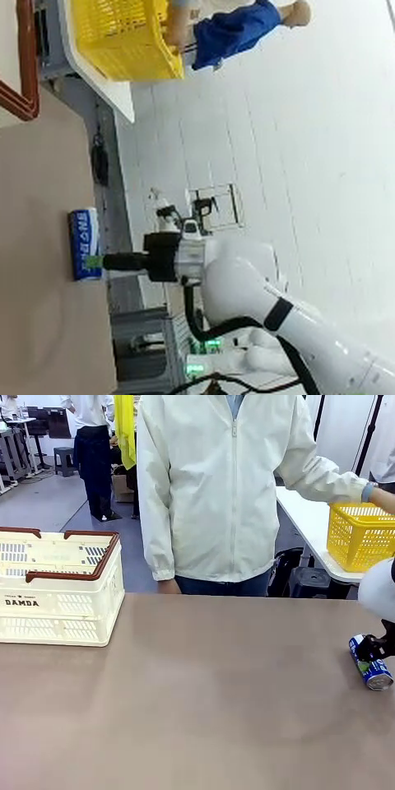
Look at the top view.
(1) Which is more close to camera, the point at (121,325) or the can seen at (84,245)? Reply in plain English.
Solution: The can seen at (84,245) is nearer the lens.
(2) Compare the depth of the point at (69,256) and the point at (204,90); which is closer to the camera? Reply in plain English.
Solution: That's the point at (69,256).
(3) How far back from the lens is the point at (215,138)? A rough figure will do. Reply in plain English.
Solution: Estimated at 5.0 meters.
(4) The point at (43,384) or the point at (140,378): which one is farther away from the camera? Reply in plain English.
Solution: I think the point at (140,378).
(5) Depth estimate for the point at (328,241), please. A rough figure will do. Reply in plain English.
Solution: I'd estimate 4.6 meters.
